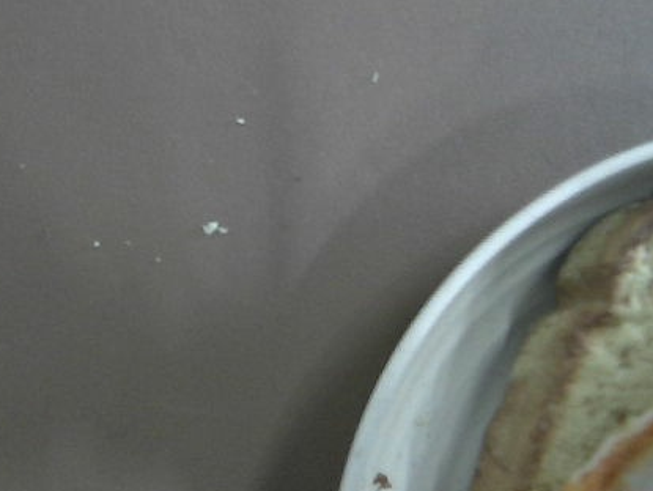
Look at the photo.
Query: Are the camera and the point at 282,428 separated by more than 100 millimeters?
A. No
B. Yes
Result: B.
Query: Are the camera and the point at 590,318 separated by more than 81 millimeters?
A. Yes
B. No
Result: A.
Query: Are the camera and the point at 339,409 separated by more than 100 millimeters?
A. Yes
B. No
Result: A.
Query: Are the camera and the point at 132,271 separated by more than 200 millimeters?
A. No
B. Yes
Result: A.
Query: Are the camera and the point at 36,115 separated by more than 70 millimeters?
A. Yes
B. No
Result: A.
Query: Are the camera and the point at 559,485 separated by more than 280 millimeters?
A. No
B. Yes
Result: A.
